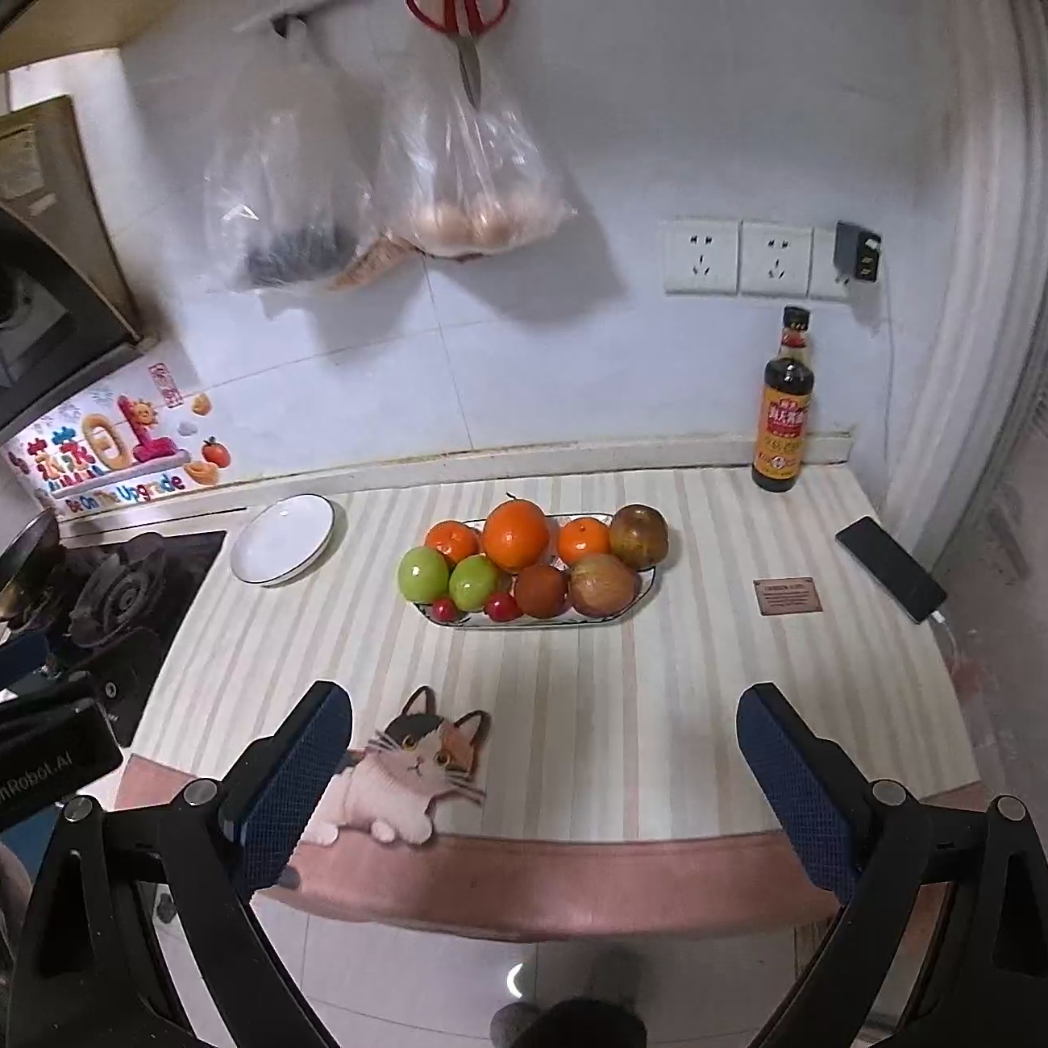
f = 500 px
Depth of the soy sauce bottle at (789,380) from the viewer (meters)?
Approximately 0.500 m.

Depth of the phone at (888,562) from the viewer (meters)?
Approximately 0.496 m.

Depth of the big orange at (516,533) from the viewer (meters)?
Approximately 0.526 m.

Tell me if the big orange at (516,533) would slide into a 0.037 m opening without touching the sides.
no

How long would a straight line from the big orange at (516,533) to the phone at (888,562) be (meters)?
Looks like 0.446 m.

